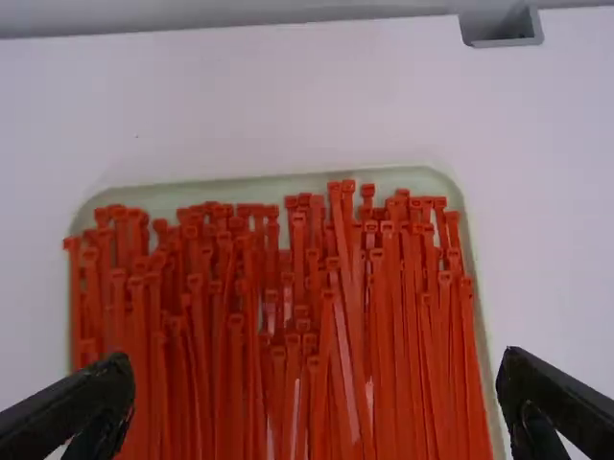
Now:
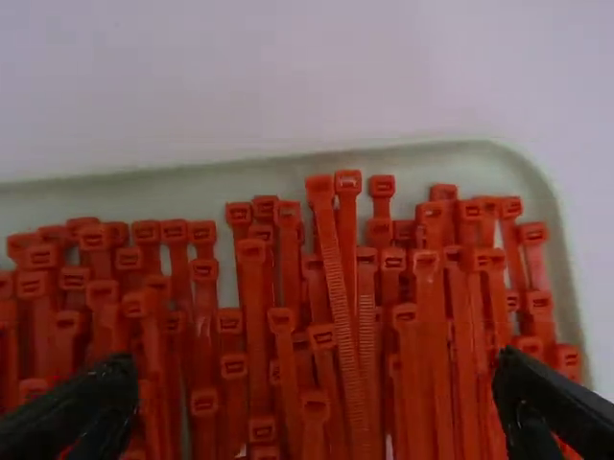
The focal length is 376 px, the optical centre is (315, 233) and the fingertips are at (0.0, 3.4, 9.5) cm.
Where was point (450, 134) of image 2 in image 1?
[405, 162]
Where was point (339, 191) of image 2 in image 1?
[344, 190]
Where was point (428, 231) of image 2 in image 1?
[390, 212]
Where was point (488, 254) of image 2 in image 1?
[424, 225]
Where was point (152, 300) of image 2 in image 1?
[248, 241]
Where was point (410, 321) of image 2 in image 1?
[379, 257]
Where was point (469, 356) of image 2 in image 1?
[412, 280]
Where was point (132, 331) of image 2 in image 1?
[237, 257]
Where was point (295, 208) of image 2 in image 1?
[320, 199]
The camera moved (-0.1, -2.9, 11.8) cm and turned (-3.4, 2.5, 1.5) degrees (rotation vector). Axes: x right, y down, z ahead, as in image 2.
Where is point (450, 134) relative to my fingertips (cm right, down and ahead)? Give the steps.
Match in image 1: (405, 162)
Lens distortion: small
Corrected for the turn = (405, 162) rotated by (3.4, -2.5, -1.5) degrees = (387, 137)
Parallax in x = 387 − 450 = -63 px
Pixels from centre = 387 − 315 = 72 px
Depth = (focal length × move right − pixels from centre × move ahead) ÷ parallax = (376 × (-0.1) − 72 × 11.8) ÷ (-63) = (-37.6 − 849.6) ÷ (-63) = -887.2 ÷ (-63) = 14.1 cm
Right of the camera = (x − centre x) × depth ÷ focal length = (450 − 315) × 14.1 ÷ 376 = 5.1 cm
Down from the camera = (y − centre y) × depth ÷ focal length = (134 − 233) × 14.1 ÷ 376 = -3.7 cm
From the fingertips = (right, down, depth) − fingertips = (5.1, -3.7, 14.1) − (0.0, 3.4, 9.5) = (5.1, -7.1, 4.6) cm
Would closing now pinch that exact spot? no
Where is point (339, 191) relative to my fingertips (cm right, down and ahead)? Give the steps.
Match in image 1: (344, 190)
Lens distortion: small
Corrected for the turn = (344, 190) rotated by (3.4, -2.5, -1.5) degrees = (326, 167)
Parallax in y = 167 − 191 = -24 px
Pixels from centre = 167 − 233 = -66 px
Depth = (focal length × move down − pixels from centre × move ahead) ÷ parallax = (376 × (-2.9) − (-66) × 11.8) ÷ (-24) = (-1090.4 − (-778.8)) ÷ (-24) = -311.6 ÷ (-24) = 13.0 cm
Right of the camera = (x − centre x) × depth ÷ focal length = (339 − 315) × 13.0 ÷ 376 = 0.8 cm
Down from the camera = (y − centre y) × depth ÷ focal length = (191 − 233) × 13.0 ÷ 376 = -1.5 cm
From the fingertips = (right, down, depth) − fingertips = (0.8, -1.5, 13.0) − (0.0, 3.4, 9.5) = (0.8, -4.9, 3.5) cm
Would closing now pinch that exact spot? no
